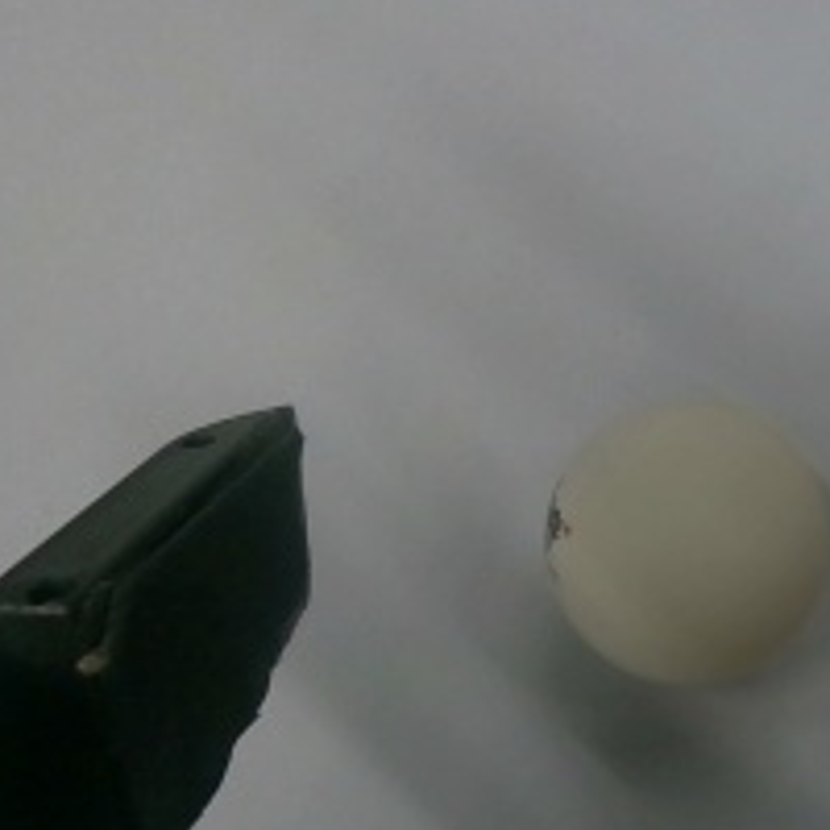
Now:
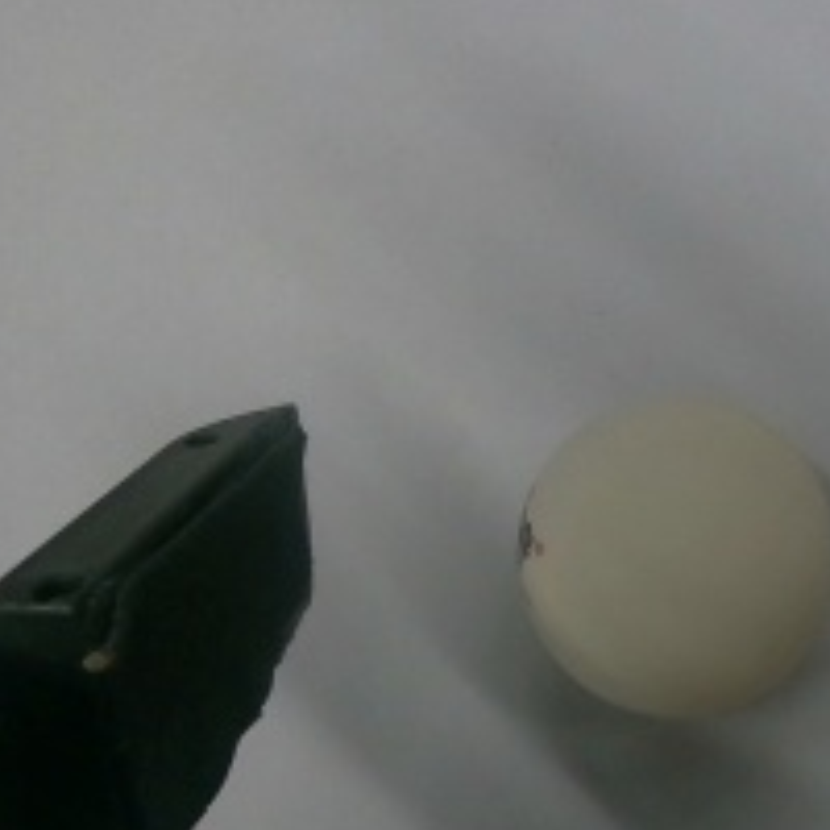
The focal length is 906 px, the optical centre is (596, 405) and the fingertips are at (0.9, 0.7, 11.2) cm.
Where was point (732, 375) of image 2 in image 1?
[736, 389]
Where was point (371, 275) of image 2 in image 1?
[385, 293]
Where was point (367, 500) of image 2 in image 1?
[388, 498]
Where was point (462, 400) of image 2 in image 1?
[481, 407]
